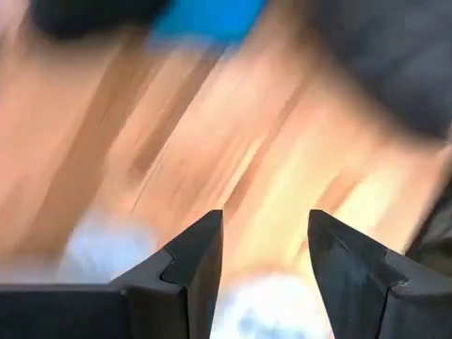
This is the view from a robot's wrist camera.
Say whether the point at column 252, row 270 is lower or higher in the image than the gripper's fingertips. Lower.
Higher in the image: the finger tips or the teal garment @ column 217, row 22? The teal garment @ column 217, row 22.
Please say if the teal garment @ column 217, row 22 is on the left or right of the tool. Left.
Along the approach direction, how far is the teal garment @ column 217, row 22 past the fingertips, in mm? 256 mm.
